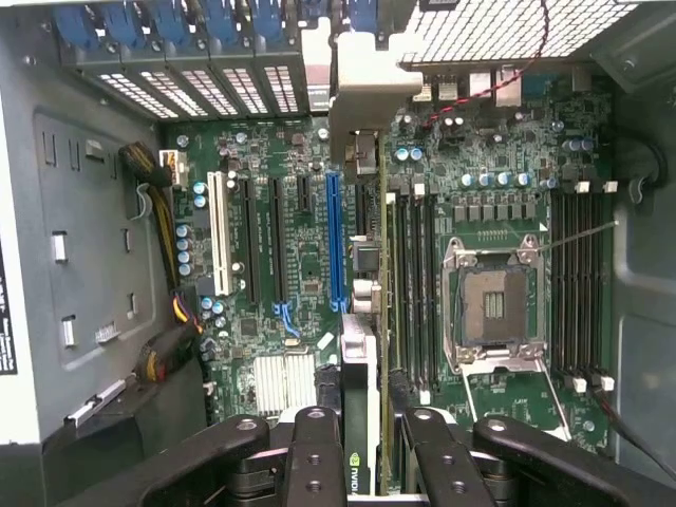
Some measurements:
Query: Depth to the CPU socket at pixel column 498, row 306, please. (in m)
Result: 0.307m
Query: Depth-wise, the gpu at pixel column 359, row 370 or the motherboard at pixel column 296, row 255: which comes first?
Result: The gpu
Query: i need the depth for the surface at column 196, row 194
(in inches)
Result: 11.5in
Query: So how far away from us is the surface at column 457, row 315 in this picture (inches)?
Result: 12.1in
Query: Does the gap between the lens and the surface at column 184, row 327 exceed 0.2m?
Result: Yes
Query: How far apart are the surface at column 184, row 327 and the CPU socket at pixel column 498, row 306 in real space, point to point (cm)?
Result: 21.8cm
